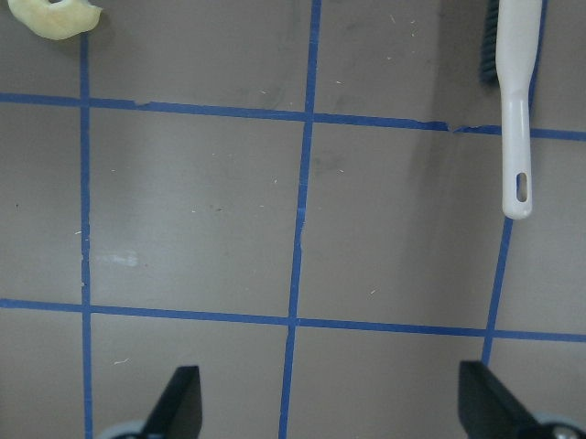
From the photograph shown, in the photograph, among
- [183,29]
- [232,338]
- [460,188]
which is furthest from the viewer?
[232,338]

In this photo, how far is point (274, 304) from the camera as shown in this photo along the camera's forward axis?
50.1 cm

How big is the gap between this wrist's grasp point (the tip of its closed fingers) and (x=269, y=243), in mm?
331

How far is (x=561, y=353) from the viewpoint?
51.4 centimetres

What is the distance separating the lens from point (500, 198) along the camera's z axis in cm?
47.9

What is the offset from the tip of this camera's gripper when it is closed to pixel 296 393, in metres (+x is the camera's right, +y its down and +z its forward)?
(-0.010, 0.155, 0.362)

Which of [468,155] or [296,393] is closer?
[468,155]

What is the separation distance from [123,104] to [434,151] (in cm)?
34.4

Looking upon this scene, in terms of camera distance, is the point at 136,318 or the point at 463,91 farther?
the point at 136,318

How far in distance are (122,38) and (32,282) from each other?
0.30 metres

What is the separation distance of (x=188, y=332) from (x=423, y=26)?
433 mm

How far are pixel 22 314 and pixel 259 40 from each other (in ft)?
1.38

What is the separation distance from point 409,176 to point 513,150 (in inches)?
4.33

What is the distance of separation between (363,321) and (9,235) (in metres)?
0.42

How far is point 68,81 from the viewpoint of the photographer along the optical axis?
45.5 centimetres

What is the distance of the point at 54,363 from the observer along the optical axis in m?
0.51

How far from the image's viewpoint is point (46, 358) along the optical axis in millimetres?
513

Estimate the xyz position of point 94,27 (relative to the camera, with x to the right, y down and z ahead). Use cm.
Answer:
(-20.7, -20.1, 44.0)

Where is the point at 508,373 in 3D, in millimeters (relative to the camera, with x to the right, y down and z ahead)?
(262, 187, 518)

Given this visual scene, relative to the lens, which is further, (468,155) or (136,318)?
(136,318)

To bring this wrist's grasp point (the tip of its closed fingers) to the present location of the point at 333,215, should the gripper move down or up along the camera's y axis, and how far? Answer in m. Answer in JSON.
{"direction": "up", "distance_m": 0.064}

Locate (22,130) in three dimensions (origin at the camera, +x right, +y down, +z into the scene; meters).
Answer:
(-0.298, -0.100, 0.464)

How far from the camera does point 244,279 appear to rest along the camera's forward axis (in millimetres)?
495

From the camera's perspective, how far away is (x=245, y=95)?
1.503ft

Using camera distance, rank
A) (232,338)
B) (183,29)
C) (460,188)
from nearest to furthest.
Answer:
(183,29), (460,188), (232,338)

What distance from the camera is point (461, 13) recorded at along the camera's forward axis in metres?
0.44

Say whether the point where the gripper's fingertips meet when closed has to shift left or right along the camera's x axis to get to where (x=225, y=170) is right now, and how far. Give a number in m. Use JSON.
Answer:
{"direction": "left", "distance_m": 0.088}
